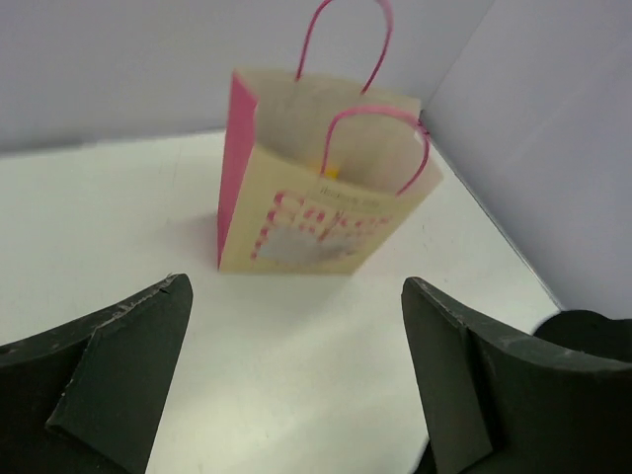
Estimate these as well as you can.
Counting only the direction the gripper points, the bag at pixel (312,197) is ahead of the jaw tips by 7.5in.
